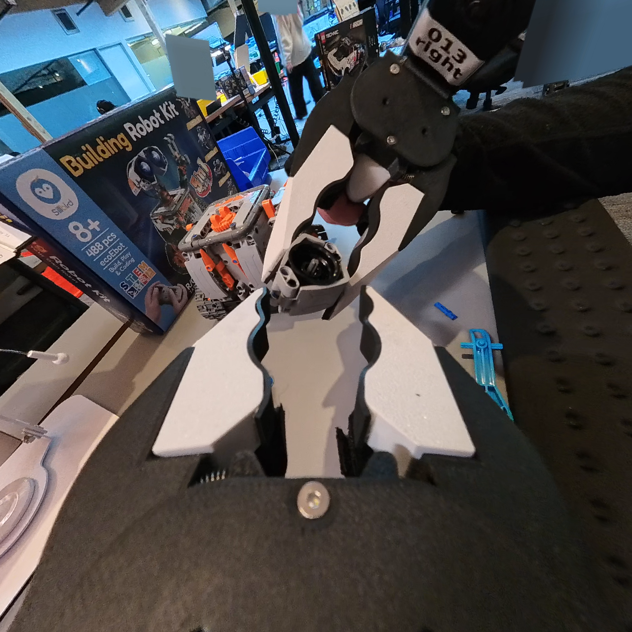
| camera range to the blue kit box located at (102, 212) | 306 millimeters |
| camera range to the surface at (525, 362) | 184 millimeters |
| camera range to the white worktop located at (307, 393) | 245 millimeters |
| camera range to the surface at (175, 288) | 396 millimeters |
